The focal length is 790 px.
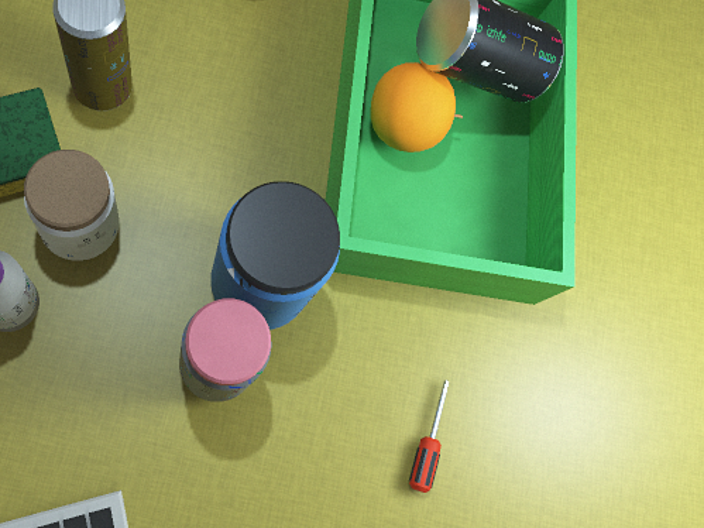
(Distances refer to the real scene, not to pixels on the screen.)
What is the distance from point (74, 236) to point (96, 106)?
5.96 inches

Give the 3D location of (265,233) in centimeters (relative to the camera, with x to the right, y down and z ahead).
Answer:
(-5.9, -2.1, 53.5)

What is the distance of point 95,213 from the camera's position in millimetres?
565

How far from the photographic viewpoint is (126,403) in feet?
2.067

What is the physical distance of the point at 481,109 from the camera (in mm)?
765

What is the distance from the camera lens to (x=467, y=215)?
2.408 feet

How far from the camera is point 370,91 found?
2.439 feet

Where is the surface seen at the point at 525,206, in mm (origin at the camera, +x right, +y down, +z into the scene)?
(161, -54, 749)

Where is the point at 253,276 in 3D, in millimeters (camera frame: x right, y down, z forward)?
(-66, 8, 526)

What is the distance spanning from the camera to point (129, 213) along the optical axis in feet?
2.187

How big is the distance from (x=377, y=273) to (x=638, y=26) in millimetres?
406

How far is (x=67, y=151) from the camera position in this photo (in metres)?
0.570

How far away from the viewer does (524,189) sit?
753mm

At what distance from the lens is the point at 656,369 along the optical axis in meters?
0.741
